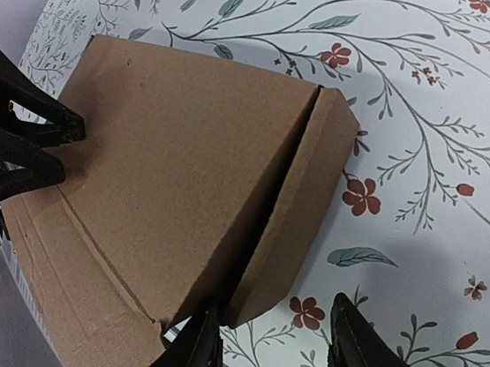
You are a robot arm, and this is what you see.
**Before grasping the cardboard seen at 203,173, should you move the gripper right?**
No

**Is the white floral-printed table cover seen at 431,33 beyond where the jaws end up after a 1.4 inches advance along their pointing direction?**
Yes

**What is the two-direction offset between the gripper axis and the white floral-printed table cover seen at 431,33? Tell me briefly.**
You'd move 3.2 inches to the right and 3.5 inches up.

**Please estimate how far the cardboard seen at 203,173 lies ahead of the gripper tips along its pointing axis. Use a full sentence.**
Depth-wise, along the approach, the cardboard seen at 203,173 lies in front of the fingers by 0.8 inches.

